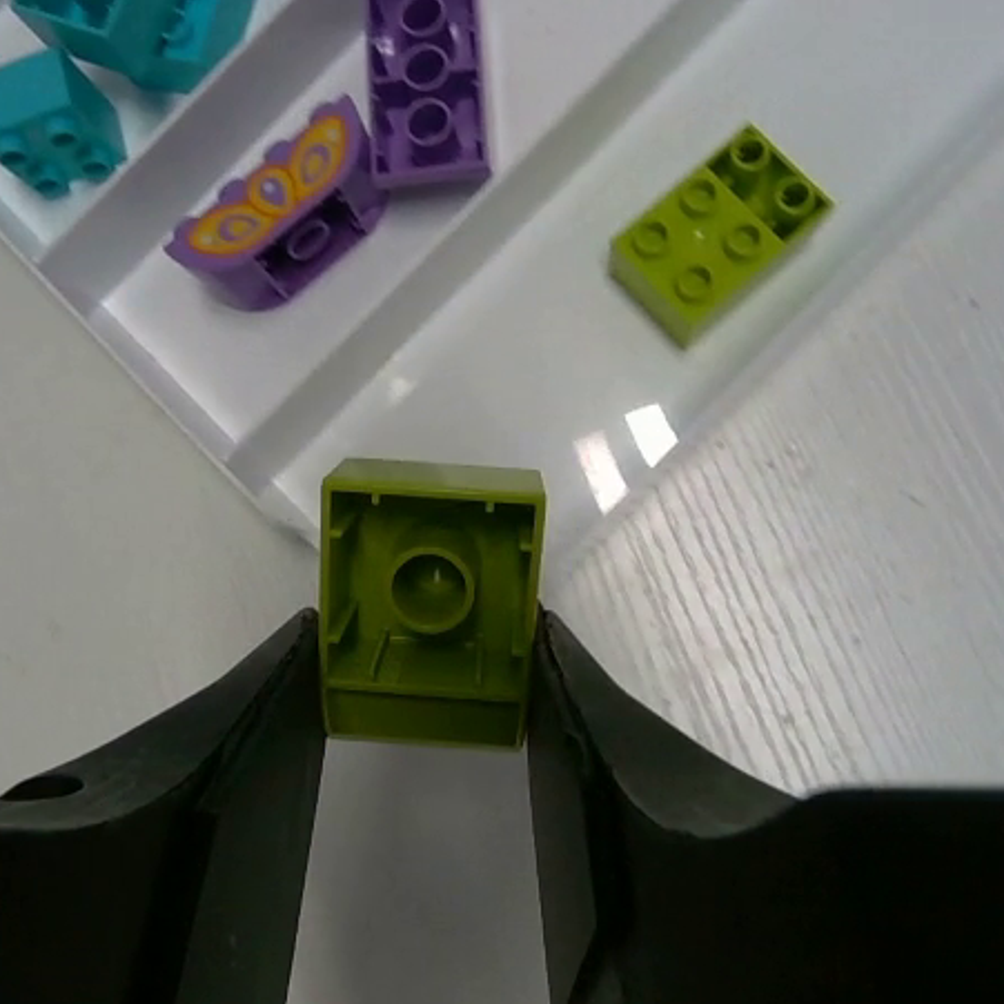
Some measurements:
Q: How wide is the purple brick at (279, 225) from the gripper's point of view in m?
A: approx. 0.034 m
Q: Before I do anything, I need to know how wide the studs-up yellow-green brick at (724, 225) is. In m, please.
A: approx. 0.030 m
Q: how far apart the studs-up yellow-green brick at (724, 225) and the purple brick at (279, 225)
In m, please.
A: approx. 0.114 m
Q: Please tell me the depth of the purple brick at (279, 225) as seen from the camera. In m, please.
A: approx. 0.225 m
